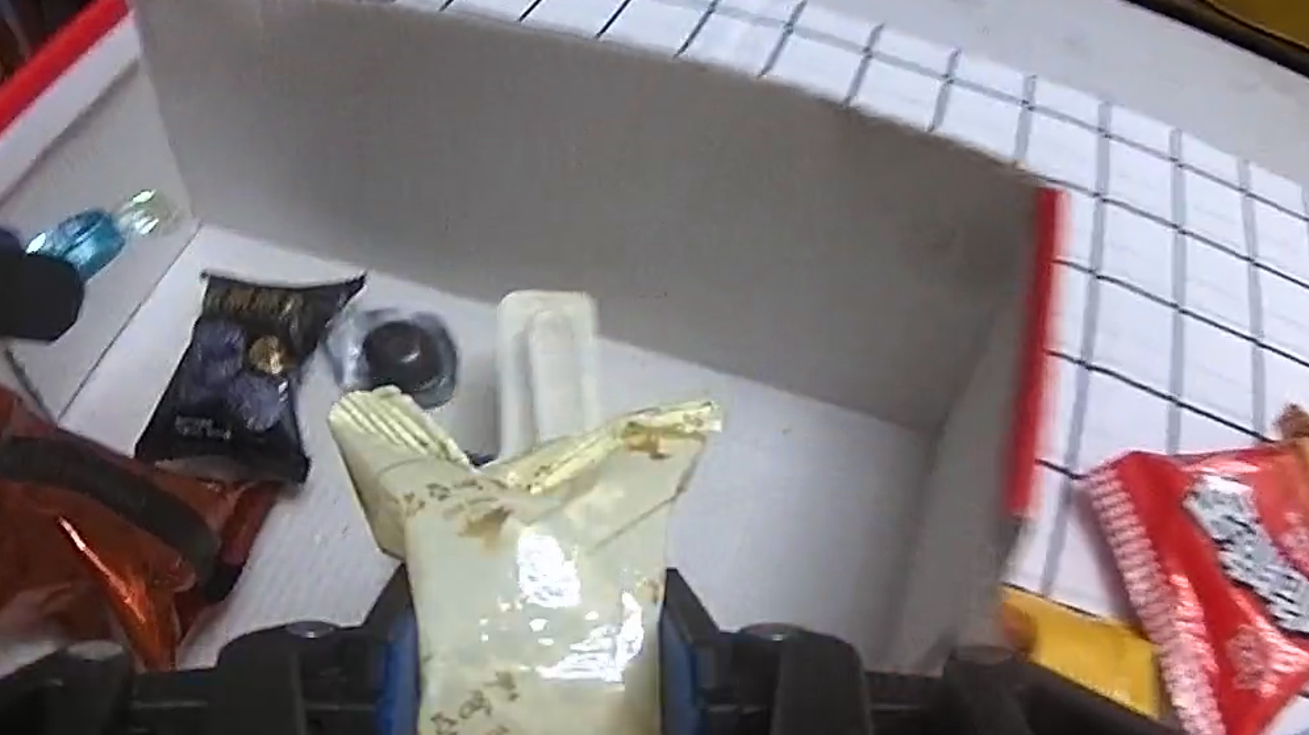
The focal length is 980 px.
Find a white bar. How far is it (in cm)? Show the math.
Pixel: (550, 360)
Edge pixels: (498, 374), (600, 371)
Size in the image = √((600 - 498)² + (374 - 371)²) = 102 px
Real size ≈ 2.7 cm
Depth = focal length × real size / size in the image = 980 × 2.7 / 102 = 25.9 cm
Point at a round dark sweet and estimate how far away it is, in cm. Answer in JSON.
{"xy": [405, 354], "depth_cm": 30.6}
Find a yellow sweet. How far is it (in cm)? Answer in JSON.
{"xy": [1089, 656], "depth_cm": 22.2}
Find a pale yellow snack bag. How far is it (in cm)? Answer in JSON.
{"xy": [524, 597], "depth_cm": 12.7}
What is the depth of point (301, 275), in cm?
34.1
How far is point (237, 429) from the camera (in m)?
0.275
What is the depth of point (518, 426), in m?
0.249
